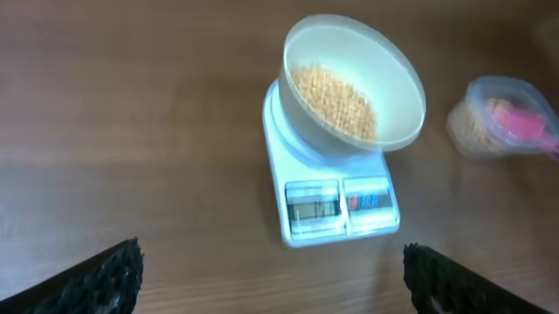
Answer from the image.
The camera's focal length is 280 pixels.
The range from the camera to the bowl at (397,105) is 13.4 inches.
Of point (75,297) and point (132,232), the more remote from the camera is point (132,232).
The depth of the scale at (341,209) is 12.5 inches.
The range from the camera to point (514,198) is 17.9 inches.
